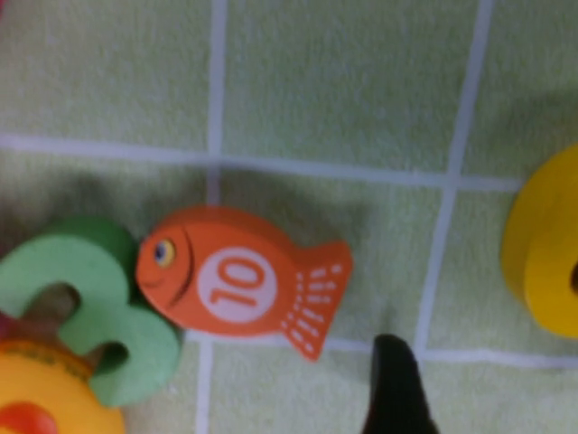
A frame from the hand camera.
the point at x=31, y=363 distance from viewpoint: 0.112m.
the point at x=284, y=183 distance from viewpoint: 0.120m.
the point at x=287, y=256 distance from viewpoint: 0.111m.
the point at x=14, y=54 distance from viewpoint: 0.107m.
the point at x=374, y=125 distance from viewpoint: 0.118m.
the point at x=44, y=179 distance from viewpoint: 0.116m.
